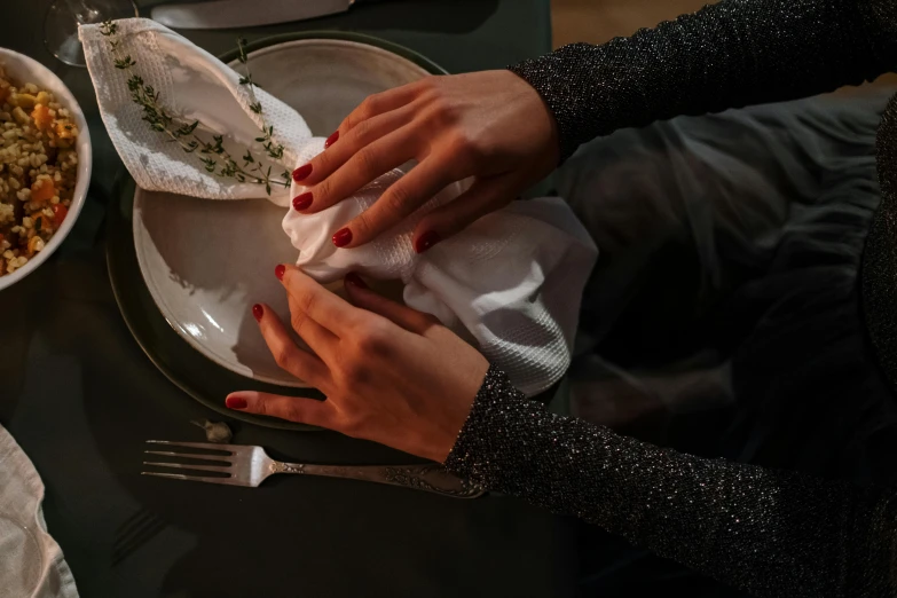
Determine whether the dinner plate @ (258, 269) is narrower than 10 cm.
nope
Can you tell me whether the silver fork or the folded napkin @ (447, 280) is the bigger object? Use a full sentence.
Between the silver fork and the folded napkin @ (447, 280), the one that would be longer end to end is the folded napkin.
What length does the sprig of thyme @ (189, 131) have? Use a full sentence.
Judging from the image, the sprig of thyme @ (189, 131) is about 14 cm long.
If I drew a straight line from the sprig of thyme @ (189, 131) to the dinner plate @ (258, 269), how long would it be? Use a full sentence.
The distance of the sprig of thyme @ (189, 131) from the dinner plate @ (258, 269) is about 9 cm.
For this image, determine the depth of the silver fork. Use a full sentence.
Looking through the camera, the silver fork is about 48 cm away.
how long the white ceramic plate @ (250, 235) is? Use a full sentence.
The maximum extent of the white ceramic plate @ (250, 235) is roughly 21 cm.
